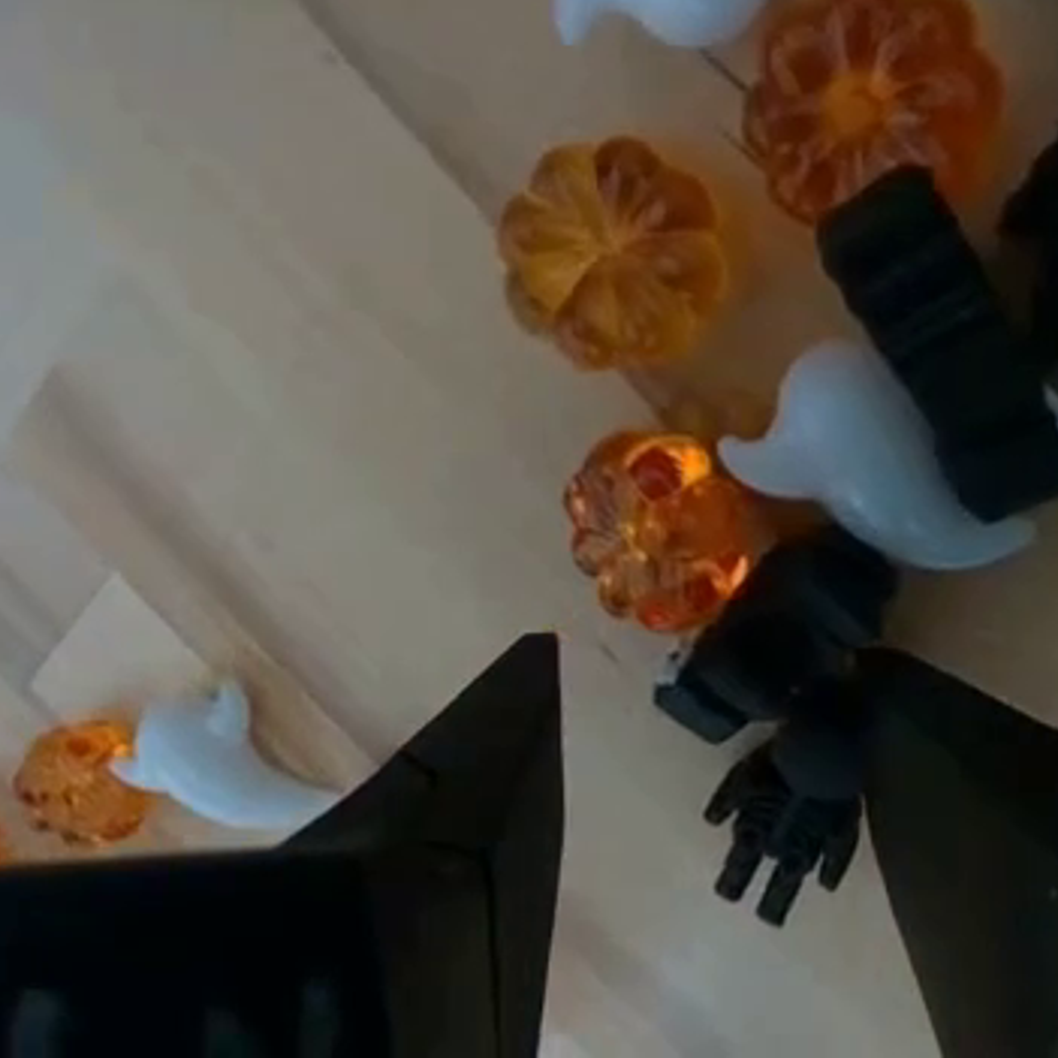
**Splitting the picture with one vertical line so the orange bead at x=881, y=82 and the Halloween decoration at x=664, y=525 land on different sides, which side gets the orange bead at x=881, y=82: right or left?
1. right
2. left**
1.

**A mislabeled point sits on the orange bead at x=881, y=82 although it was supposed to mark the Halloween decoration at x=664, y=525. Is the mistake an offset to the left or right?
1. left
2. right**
2.

